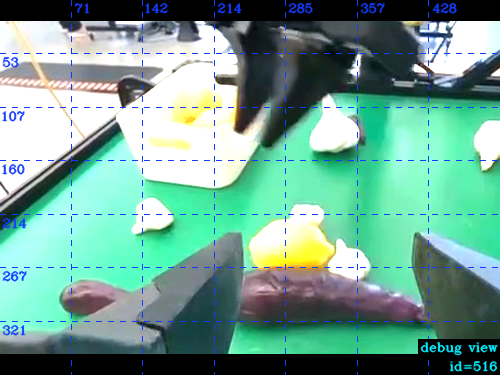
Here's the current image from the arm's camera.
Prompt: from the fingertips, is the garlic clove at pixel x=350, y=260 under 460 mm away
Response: yes

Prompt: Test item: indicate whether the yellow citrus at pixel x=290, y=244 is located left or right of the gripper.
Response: left

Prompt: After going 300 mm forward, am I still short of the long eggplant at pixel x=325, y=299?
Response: no

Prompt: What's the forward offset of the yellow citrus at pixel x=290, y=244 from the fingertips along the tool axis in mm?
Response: 202 mm

